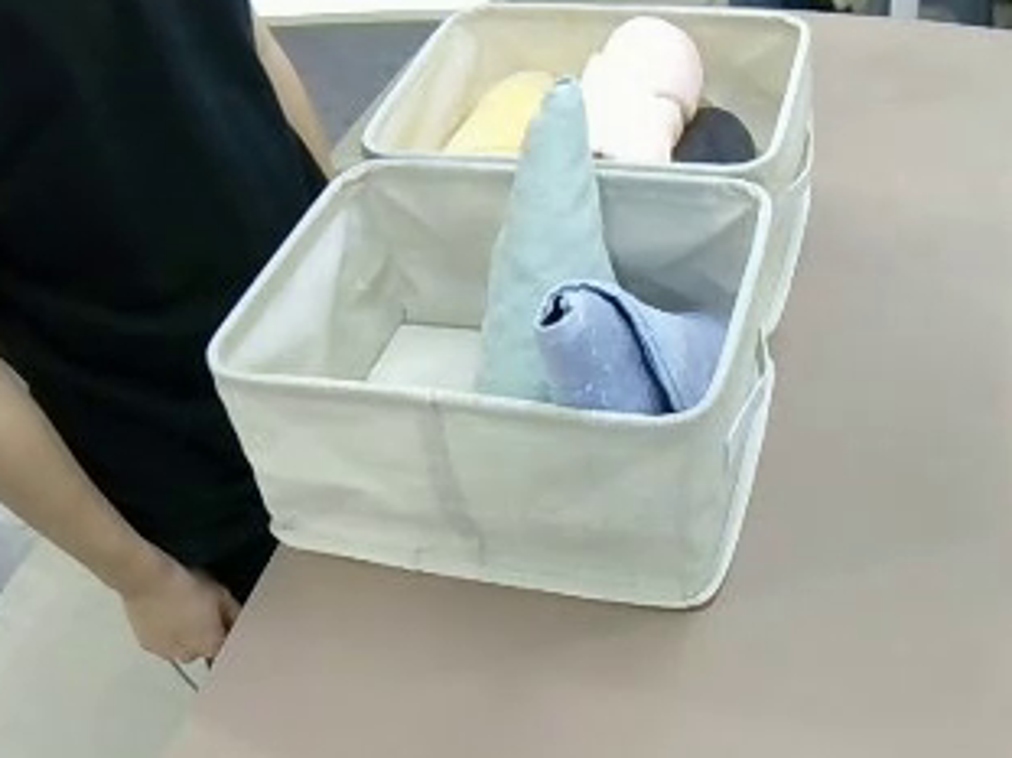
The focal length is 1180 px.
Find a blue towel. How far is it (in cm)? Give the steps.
Pixel: (629, 356)
Opposite edges: (623, 412), (634, 299)
Size in pixels = √((634 − 623)² + (412 − 299)²) = 114 px
Physical size ≈ 5.6 cm
Distance = focal length × physical size ÷ size in pixels = 1180 × 5.6 ÷ 114 = 58.0 cm
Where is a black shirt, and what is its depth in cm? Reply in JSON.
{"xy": [14, 86], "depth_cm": 63.1}
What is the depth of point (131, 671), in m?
1.759
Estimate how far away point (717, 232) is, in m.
0.707
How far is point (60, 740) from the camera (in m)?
1.677
